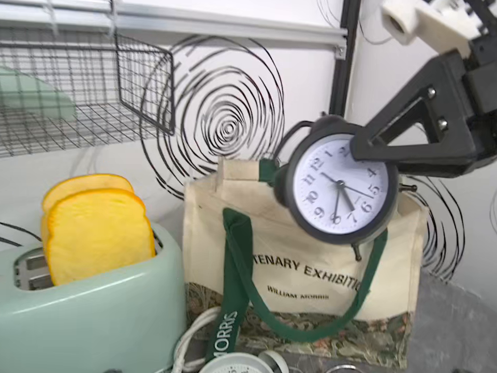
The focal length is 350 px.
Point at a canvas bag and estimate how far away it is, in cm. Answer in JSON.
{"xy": [303, 284], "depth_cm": 42.6}
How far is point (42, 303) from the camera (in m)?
0.342
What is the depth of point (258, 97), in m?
0.716
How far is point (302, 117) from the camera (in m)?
0.822
